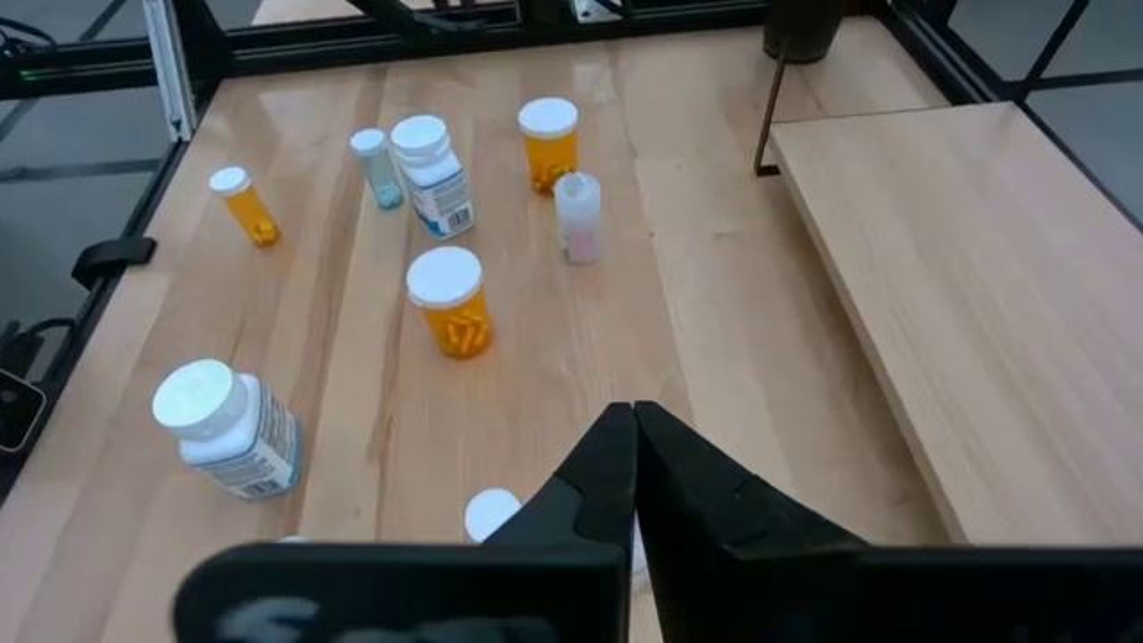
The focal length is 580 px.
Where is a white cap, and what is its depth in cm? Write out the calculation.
Location: (447, 274)
Edge pixels: (408, 277), (481, 277)
Span in pixels = 481 − 408 = 73 px
Physical span ≈ 4.4 cm
Depth = focal length × physical span / span in pixels = 580 × 4.4 / 73 = 35.0 cm
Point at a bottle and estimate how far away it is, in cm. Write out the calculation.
Location: (236, 429)
Edge pixels: (173, 373), (288, 488)
Span in pixels = √((288 − 173)² + (488 − 373)²) = 163 px
Physical span ≈ 8.9 cm
Depth = focal length × physical span / span in pixels = 580 × 8.9 / 163 = 31.7 cm
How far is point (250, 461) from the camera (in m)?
0.30
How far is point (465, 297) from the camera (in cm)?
34.0
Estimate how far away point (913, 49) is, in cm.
56.9
